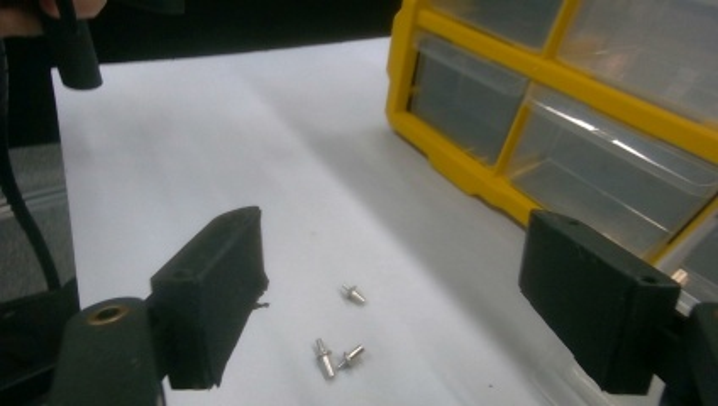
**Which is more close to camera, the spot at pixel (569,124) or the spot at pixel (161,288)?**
the spot at pixel (161,288)

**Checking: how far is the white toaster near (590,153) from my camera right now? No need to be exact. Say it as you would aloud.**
not in view

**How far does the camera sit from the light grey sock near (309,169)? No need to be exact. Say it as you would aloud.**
no light grey sock visible

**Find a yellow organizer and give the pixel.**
(544,102)

